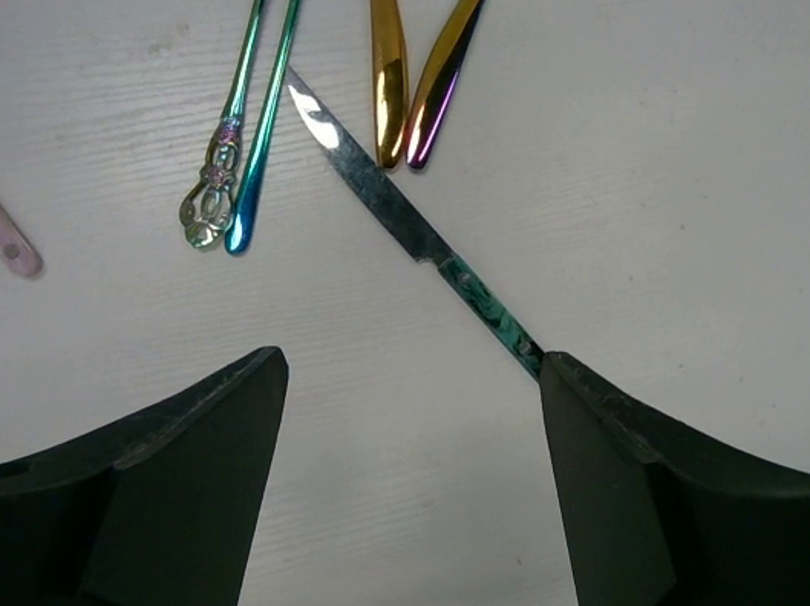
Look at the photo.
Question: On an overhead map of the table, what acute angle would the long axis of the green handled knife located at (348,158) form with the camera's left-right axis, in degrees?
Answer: 48°.

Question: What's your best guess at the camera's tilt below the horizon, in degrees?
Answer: 85°.

